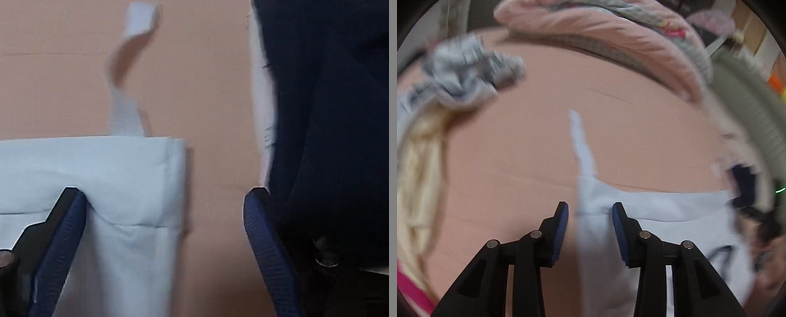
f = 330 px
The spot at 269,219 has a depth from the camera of 3.8in.
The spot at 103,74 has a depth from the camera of 6.0in.
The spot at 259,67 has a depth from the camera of 5.9in.
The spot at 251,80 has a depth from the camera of 6.0in.
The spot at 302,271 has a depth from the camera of 3.1in.
